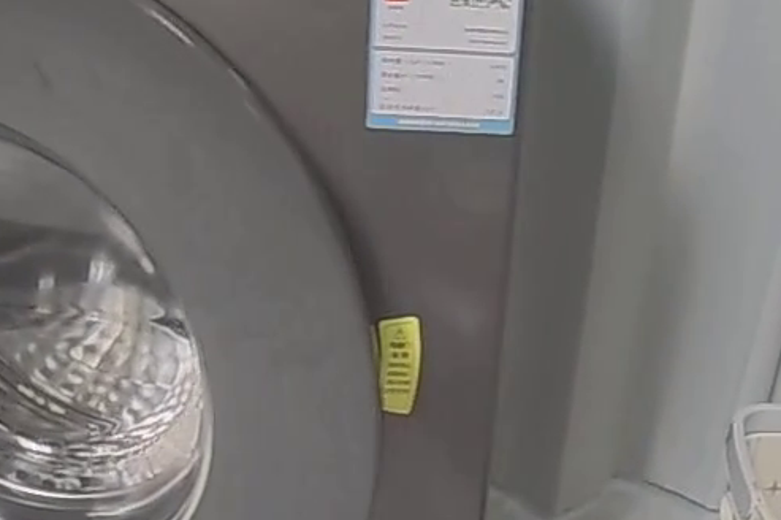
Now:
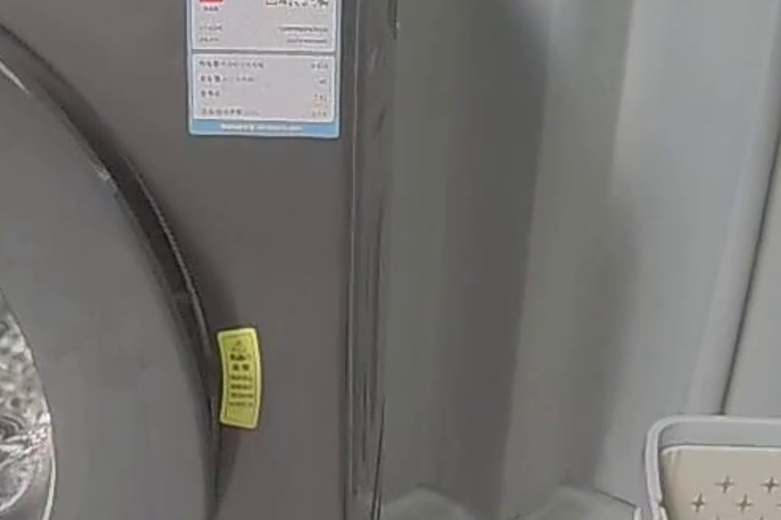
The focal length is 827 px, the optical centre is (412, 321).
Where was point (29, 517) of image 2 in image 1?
[161, 510]
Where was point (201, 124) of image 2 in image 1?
[380, 119]
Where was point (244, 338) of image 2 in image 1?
[406, 326]
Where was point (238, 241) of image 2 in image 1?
[406, 233]
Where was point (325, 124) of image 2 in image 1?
[501, 121]
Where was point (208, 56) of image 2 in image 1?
[390, 53]
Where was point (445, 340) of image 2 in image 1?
[506, 333]
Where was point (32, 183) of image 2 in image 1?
[221, 173]
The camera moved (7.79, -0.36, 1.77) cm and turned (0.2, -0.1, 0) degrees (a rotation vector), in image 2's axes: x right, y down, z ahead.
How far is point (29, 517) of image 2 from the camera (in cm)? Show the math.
Same point in image 1: (161, 510)
Lens distortion: too large to triangulate
Depth: about 43.3 cm
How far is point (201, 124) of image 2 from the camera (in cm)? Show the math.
Same point in image 1: (380, 119)
Lens distortion: small
Without the rotation = (380, 119) rotated by (-0.2, 0.1, 0) degrees = (381, 122)
Shift in x = 381 - 201 = 180 px
Pixels from centre = 381 - 412 = -31 px
Depth = (focal length * move right - pixels from centre * move ahead) / shift = (827 * 7.79 - (-31) * 1.77) / 180 = (6442.33 - (-54.87)) / 180 = 6497.2 / 180 = 36.1 cm
